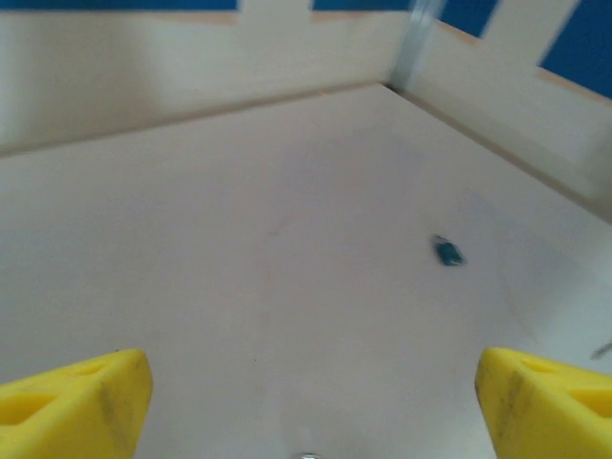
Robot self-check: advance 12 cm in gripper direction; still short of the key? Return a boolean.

true

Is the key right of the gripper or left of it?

Compared with the jaws, the key is off to the right.

